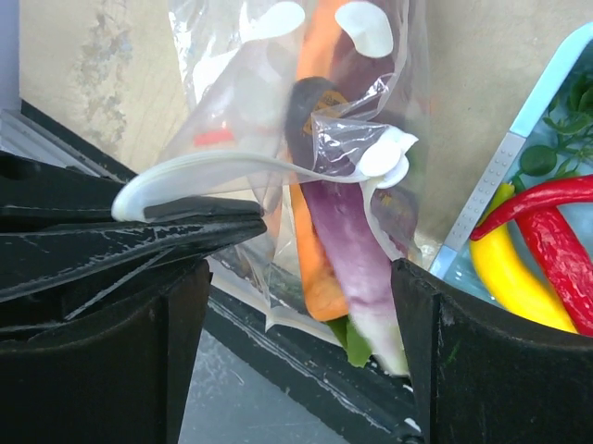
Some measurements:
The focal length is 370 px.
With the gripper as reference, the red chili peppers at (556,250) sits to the right.
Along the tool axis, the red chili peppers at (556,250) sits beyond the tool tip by 0.061 m.
